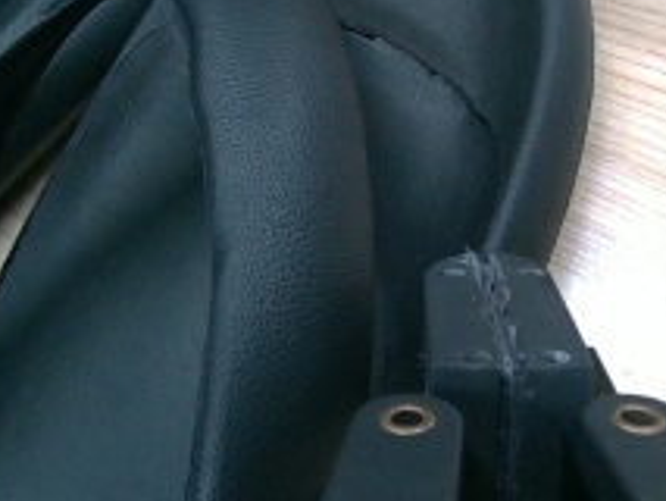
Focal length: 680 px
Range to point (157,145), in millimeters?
Approximately 177 millimeters.
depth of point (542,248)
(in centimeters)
Approximately 12.6 centimeters.
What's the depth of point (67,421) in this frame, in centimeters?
Approximately 15.3 centimeters.
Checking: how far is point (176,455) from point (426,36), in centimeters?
Approximately 10.8 centimeters.
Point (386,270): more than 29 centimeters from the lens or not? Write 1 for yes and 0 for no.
0
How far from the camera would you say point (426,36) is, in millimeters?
Approximately 162 millimeters.
